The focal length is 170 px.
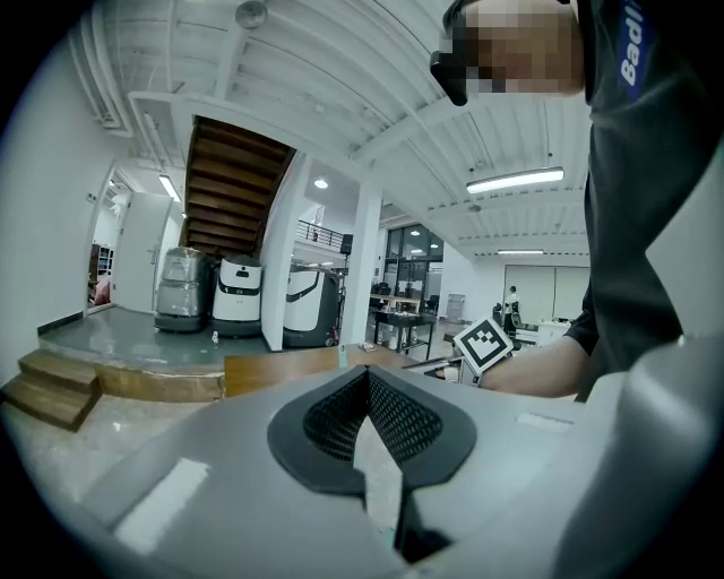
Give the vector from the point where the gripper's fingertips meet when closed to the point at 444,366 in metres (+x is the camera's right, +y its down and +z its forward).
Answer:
(0.118, 0.080, 0.132)

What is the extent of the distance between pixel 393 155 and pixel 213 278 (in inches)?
127.72

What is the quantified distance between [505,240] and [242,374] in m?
5.210

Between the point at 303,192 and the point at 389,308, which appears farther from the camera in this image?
the point at 389,308

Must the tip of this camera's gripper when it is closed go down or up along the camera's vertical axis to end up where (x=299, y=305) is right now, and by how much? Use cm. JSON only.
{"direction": "down", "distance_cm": 22.2}

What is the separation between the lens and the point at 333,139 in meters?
1.588

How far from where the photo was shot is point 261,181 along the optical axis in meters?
1.906

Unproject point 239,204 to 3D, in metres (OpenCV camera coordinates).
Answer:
(-1.879, -1.188, 2.083)

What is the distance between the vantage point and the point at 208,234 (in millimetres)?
2247

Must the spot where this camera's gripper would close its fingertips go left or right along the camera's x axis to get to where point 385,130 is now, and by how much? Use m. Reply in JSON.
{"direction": "right", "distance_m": 0.212}

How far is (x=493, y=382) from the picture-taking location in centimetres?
18.8

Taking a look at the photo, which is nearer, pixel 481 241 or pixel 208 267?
pixel 208 267

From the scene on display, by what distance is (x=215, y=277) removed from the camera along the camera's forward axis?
2.269 meters

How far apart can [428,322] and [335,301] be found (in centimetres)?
150.1

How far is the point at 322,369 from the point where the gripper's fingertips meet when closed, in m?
0.778

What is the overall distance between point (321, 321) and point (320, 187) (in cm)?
592.7

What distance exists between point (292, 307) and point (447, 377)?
2022mm

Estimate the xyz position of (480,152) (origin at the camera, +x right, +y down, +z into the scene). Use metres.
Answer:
(1.333, -1.518, 1.449)

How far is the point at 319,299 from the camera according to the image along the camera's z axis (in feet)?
6.931

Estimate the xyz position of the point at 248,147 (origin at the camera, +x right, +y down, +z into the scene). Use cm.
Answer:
(-139.6, -163.2, 148.0)

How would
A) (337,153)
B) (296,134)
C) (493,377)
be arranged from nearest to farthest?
(493,377), (296,134), (337,153)

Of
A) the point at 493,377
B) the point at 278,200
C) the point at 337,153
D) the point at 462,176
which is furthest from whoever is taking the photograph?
the point at 278,200

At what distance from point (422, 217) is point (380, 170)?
1.260 metres

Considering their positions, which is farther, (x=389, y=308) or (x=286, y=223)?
(x=389, y=308)

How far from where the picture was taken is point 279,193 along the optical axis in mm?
2376

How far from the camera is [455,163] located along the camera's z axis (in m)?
1.758

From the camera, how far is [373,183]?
207.3cm
